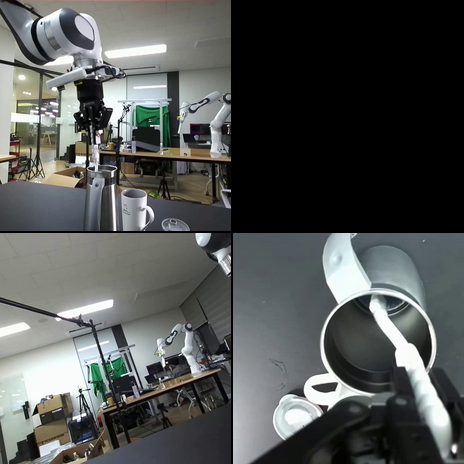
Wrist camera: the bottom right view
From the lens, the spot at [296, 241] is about 445 millimetres away.
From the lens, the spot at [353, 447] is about 119 millimetres away.
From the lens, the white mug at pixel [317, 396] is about 416 millimetres away.
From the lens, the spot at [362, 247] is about 437 millimetres away.
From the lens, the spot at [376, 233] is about 428 millimetres away.
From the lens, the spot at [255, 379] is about 539 millimetres away.
